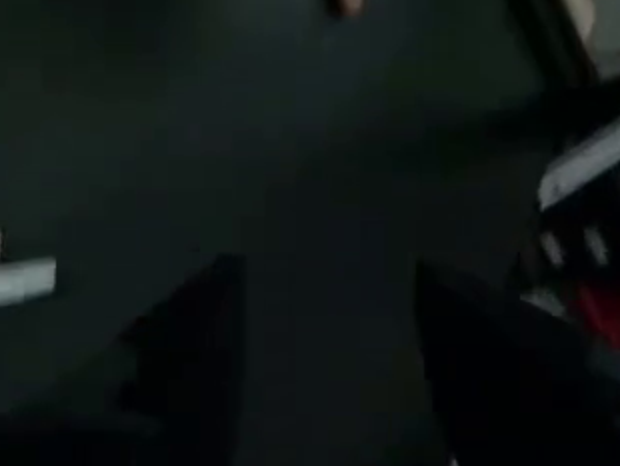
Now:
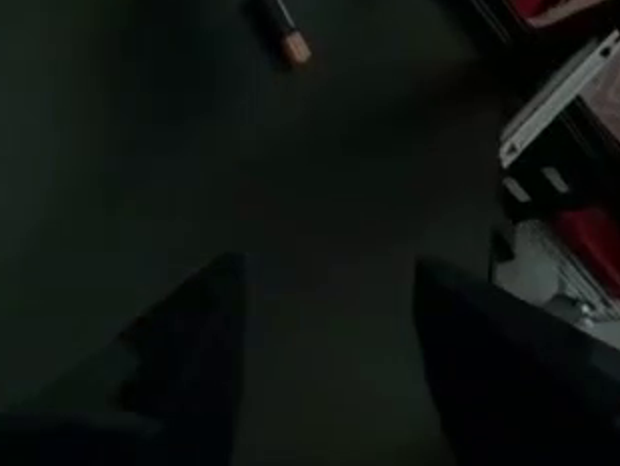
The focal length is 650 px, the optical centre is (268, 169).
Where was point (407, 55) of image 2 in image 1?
[465, 54]
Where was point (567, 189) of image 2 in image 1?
[606, 261]
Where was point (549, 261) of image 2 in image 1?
hidden
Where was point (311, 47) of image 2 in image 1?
out of view
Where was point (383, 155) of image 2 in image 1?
[415, 136]
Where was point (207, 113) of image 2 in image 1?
[242, 20]
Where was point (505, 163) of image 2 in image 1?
[543, 204]
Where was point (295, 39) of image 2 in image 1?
out of view
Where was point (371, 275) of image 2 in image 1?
[373, 244]
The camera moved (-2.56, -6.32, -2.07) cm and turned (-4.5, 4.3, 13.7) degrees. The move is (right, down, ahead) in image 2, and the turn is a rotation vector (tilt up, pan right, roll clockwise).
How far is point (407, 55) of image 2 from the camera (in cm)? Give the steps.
In image 1: (465, 54)
Lens distortion: small
Without the rotation = (465, 54) rotated by (4.5, -4.3, -13.7) degrees = (378, -34)
Shift in y = -34 − 55 = -89 px
Pixels from centre = -34 − 169 = -203 px
Depth = (focal length × move down − pixels from centre × move ahead) ÷ shift = (650 × (-6.32) − (-203) × (-2.07)) ÷ (-89) = (-4108 − 420.21) ÷ (-89) = -4528.21 ÷ (-89) = 50.9 cm
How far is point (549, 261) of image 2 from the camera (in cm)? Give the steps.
In image 1: hidden, so can't triangulate
Depth by eye ≈ 220.0 cm
